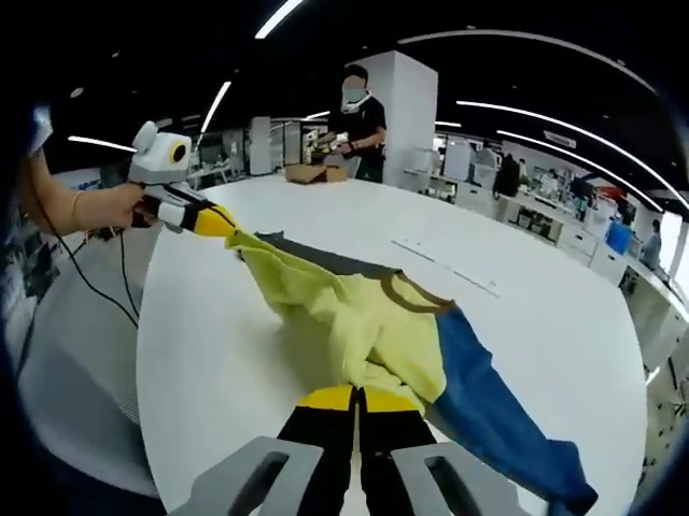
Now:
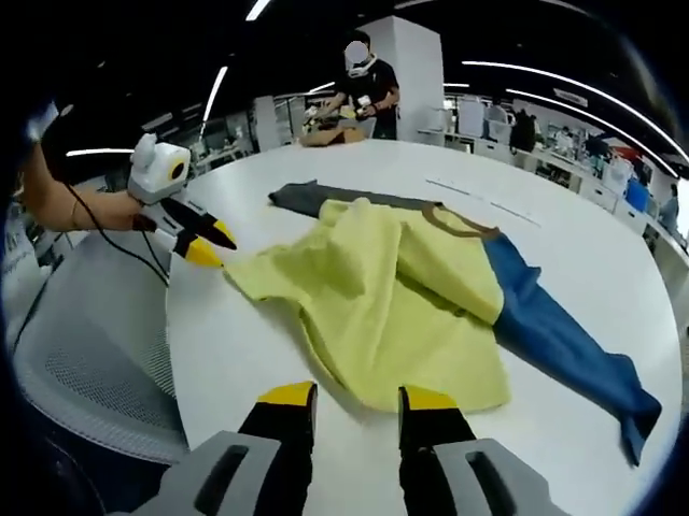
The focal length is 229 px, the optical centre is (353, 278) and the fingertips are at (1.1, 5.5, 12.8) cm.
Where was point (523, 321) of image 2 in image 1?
[461, 407]
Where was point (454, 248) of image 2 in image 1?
[407, 325]
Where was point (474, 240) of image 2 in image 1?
[427, 316]
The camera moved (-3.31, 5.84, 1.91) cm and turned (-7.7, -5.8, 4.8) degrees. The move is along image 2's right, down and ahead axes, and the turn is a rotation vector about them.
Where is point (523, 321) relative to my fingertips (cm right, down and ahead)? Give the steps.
Match in image 1: (461, 407)
Lens distortion: too large to triangulate
Depth ≈ 15.8 cm
Right of the camera ≈ 15.0 cm
Down from the camera ≈ 3.8 cm
Offset = (right, down, depth) - fingertips = (15.0, 3.8, 15.8) - (1.1, 5.5, 12.8) = (13.9, -1.7, 3.0) cm
Between the fingers? no
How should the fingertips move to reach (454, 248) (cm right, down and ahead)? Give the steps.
Match in image 1: (407, 325)
Lens distortion: too large to triangulate
Depth ≈ 23.1 cm
Right of the camera ≈ 11.1 cm
Down from the camera ≈ -3.3 cm
Offset = (right, down, depth) - fingertips = (11.1, -3.3, 23.1) - (1.1, 5.5, 12.8) = (10.0, -8.8, 10.3) cm
Between the fingers? no
